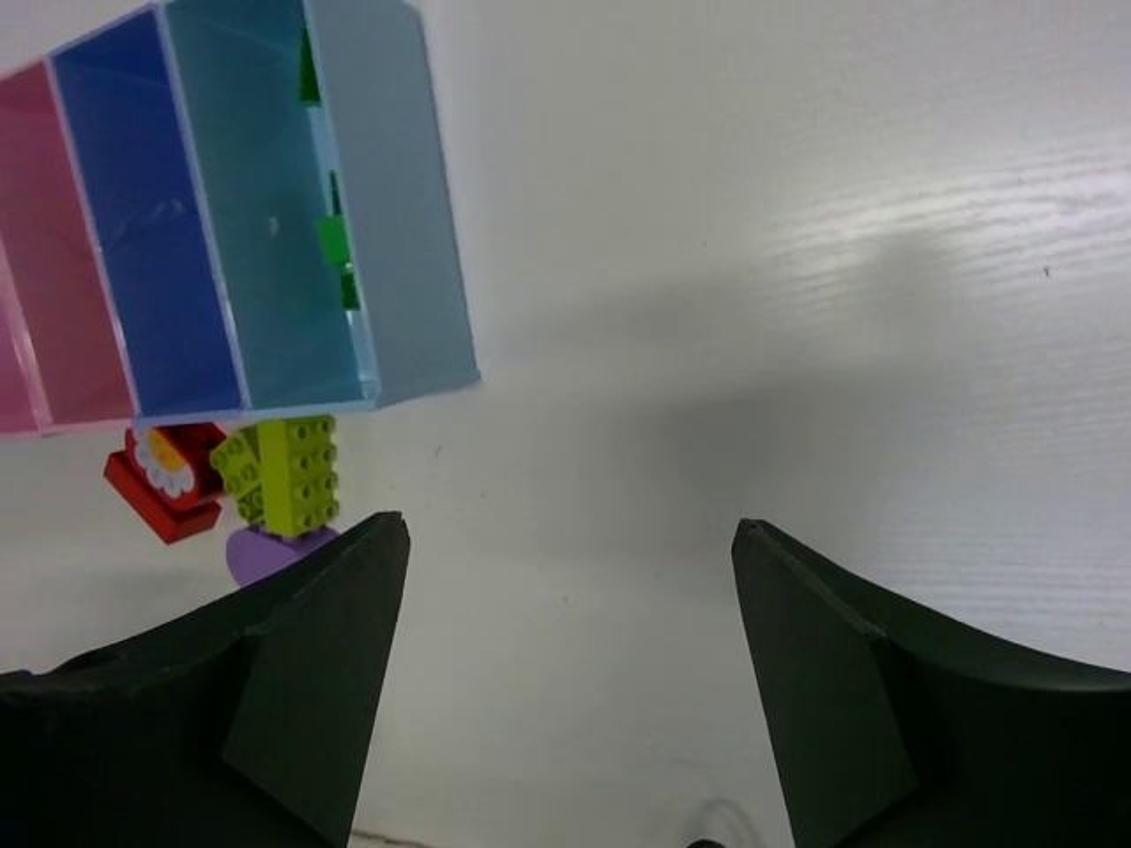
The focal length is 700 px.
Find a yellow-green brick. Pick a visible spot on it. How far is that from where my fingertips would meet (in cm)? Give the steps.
Where the fingertips would meet: at (565, 533), depth ≈ 14.9 cm
Yellow-green brick: at (296, 449), depth ≈ 35.4 cm
Forward = object depth − fingertip depth = 35.4 − 14.9 = 20.5 cm
Right of the fingertips ≈ -14.1 cm
Down from the fingertips ≈ -1.3 cm
Total distance = √(forward² + right² + down²) = √(20.5² + (-14.1)² + (-1.3)²) = 24.9 cm
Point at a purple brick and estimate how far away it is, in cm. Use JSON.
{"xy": [260, 555], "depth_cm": 37.3}
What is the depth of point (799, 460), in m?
0.274
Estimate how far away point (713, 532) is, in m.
0.296
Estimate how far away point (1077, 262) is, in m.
0.224
